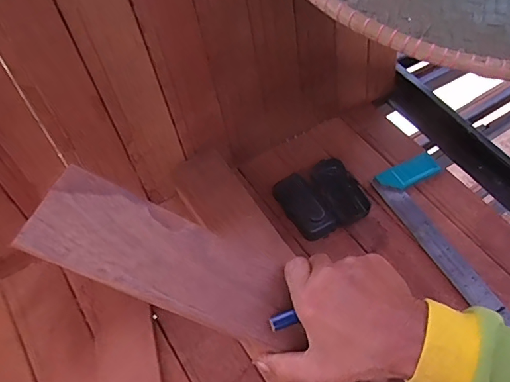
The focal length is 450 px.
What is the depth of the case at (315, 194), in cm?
63.9
